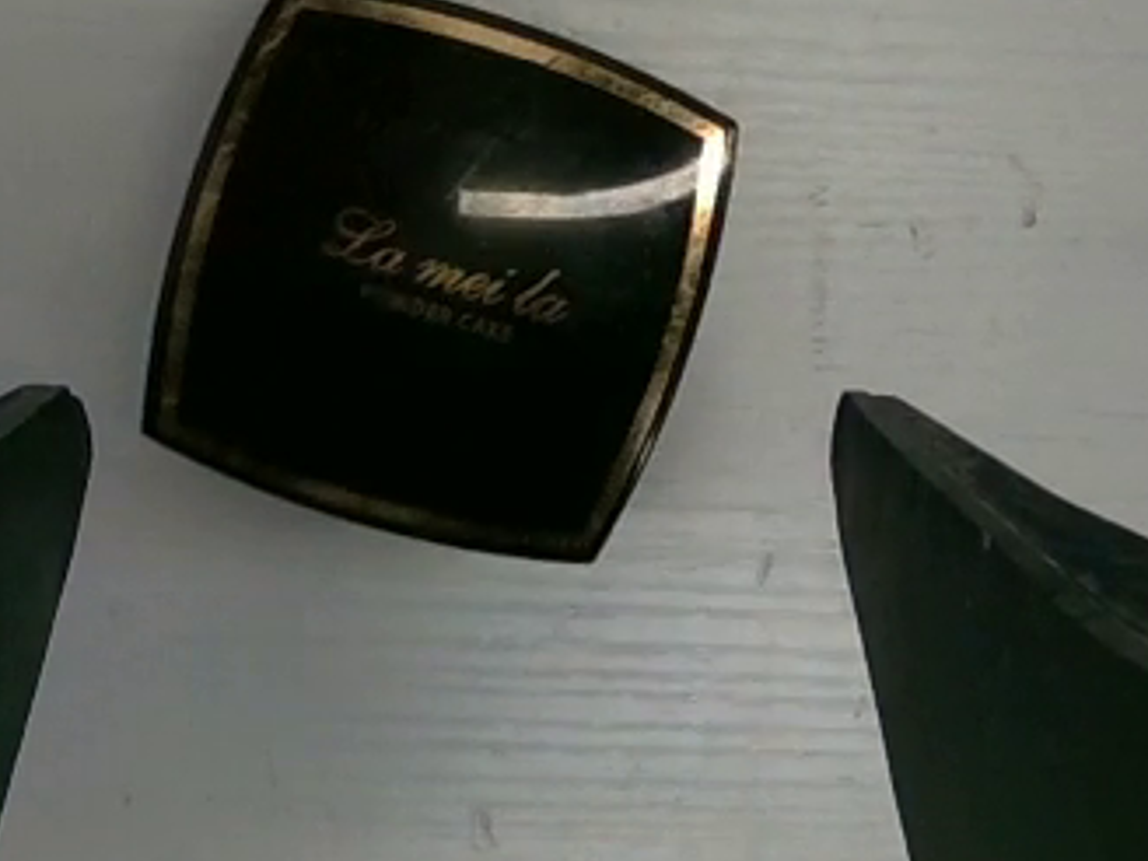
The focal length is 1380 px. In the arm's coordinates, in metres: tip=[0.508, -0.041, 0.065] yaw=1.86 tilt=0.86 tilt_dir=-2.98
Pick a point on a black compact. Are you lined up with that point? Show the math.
Black compact: pixel (442, 267)
Where the gripper would land if lowered vertically: (435, 396)
Gap right in the picture ~ 0.002 m
Gap up in the picture ~ 0.016 m
Picture right, in the arm's axes = (cos(yaw), sin(yaw)) = (cos(1.86), sin(1.86)) = (-0.285, 0.958)
Picture up, in the arm's axes = (-sin(yaw), cos(yaw)) = (-0.958, -0.285)
Move = gap right * picture right + gap up * picture up = 0.002 * (-0.285, 0.958) + 0.016 * (-0.958, -0.285) = (-0.016, -0.003) m
New position = tip + move = (0.508, -0.041) + (-0.016, -0.003) = (0.492, -0.044) m
Distance to move = sqrt((-0.016)**2 + (-0.003)**2) = 0.016 m
Lined up (within 0.02 m)? 0.016 < 0.02, so yes
